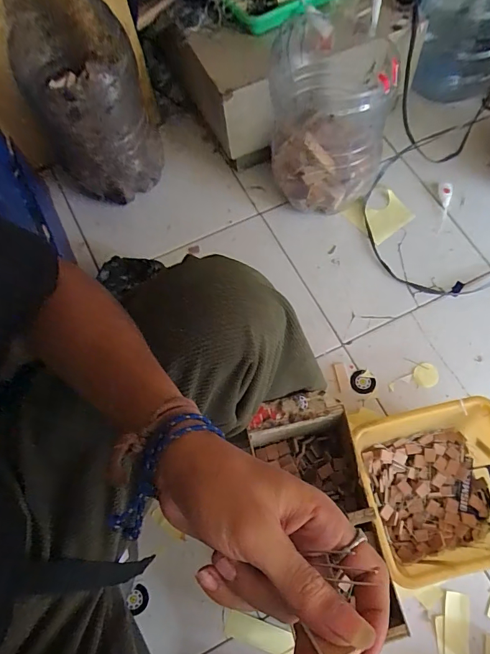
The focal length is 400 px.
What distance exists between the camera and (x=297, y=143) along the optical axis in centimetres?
89.0

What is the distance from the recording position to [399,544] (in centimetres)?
61.1

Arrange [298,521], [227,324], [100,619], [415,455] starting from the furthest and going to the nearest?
1. [415,455]
2. [100,619]
3. [227,324]
4. [298,521]

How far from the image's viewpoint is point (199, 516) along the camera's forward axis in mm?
187

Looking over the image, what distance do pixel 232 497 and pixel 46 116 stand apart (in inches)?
36.70

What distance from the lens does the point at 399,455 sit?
2.239ft

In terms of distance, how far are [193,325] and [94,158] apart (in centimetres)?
71.8

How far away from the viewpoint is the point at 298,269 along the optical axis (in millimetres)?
980

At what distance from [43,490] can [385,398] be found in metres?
0.623

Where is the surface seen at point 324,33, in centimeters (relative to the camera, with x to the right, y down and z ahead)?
(17.7, -57.3, 97.8)

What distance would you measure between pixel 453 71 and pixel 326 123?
1.515ft

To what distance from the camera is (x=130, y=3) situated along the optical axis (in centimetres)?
101.9

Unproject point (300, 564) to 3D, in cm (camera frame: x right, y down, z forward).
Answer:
(2.6, 11.2, 16.6)

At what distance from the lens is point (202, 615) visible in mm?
630

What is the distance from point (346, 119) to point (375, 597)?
0.820 meters

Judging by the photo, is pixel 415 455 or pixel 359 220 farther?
pixel 359 220

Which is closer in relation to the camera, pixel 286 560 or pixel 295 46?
pixel 286 560

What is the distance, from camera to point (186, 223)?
1120mm

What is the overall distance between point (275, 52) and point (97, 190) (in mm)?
464

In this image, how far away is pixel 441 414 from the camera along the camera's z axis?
25.65 inches

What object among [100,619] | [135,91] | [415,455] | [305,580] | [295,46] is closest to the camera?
[305,580]

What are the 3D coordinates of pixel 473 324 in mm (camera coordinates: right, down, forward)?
(497, 6, 841)
